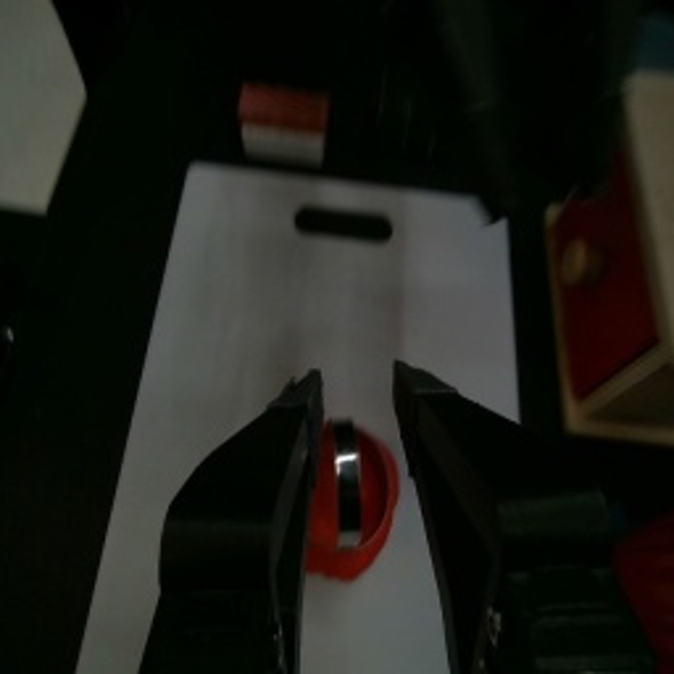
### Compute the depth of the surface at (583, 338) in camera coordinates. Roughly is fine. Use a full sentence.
The depth of the surface at (583, 338) is 29 centimeters.

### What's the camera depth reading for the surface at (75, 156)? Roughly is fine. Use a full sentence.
The surface at (75, 156) has a depth from the camera of 35 centimeters.

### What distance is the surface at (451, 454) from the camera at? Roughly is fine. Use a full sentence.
Seen from the camera, the surface at (451, 454) lies at a depth of 9 centimeters.

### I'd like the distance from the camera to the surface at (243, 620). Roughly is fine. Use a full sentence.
From the lens, the surface at (243, 620) is about 7 centimeters away.

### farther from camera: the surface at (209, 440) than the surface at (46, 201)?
no

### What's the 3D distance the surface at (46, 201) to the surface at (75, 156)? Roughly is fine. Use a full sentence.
The vector from the surface at (46, 201) to the surface at (75, 156) has a length of 4 centimeters.

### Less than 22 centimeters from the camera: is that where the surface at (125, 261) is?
no

